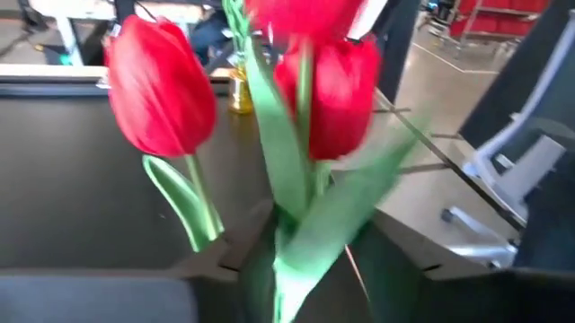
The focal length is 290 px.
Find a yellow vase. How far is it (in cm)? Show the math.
Position in the image: (240, 98)
Edges: (241, 65), (241, 113)
Size in pixels = 113 − 65 = 48 px
True size ≈ 11.4 cm
Depth = focal length × true size ÷ size in pixels = 290 × 11.4 ÷ 48 = 68.9 cm
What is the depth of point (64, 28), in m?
1.465
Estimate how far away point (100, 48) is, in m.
1.966
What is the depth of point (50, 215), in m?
0.423
